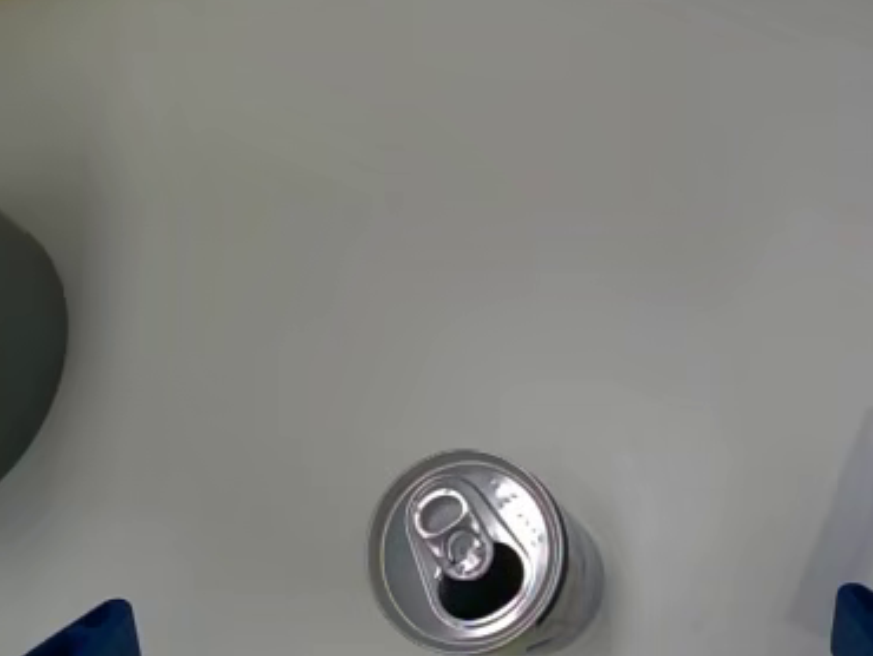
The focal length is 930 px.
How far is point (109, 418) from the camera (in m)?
0.390
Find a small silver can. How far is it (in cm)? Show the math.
Location: (463, 550)
Endpoints: (486, 454), (486, 652)
Span in pixels = 652 - 454 = 198 px
Real span ≈ 5.0 cm
Distance = focal length × real span / span in pixels = 930 × 5.0 / 198 = 23.5 cm
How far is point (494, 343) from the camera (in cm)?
36.5
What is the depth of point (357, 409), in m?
0.369
